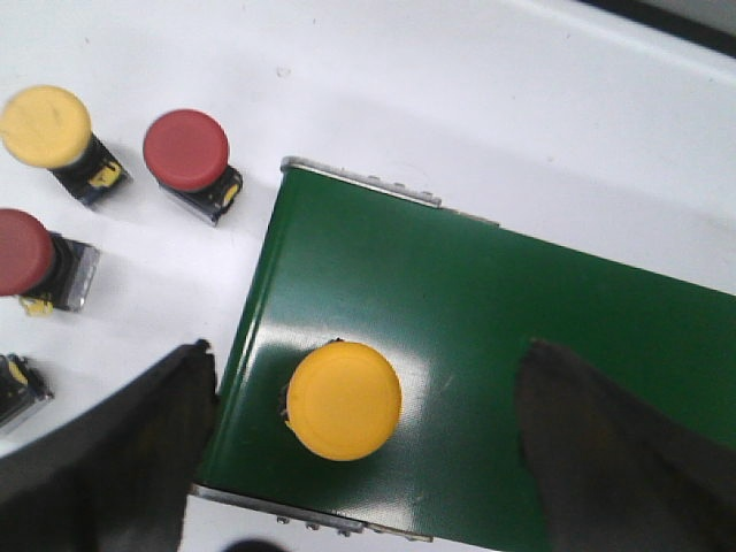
Tell me how far into the scene the point at [562, 430] sits, measured from the camera. No need to be exact. Say it as you would aloud.
Ten centimetres
Going by depth from the camera, is the point at [335, 231] the nearer one relative to the point at [74, 64]?
Yes
What's the depth to the point at [161, 94]? No need to be exact. Say it as you would aloud.
Thirty-four centimetres
Depth check: is the point at [101, 421] in front of the point at [482, 284] from the camera's point of view?
Yes
Could you estimate how far the point at [685, 382] is from the camera? No need to be exact. Say it as you would aloud.
Twenty-nine centimetres
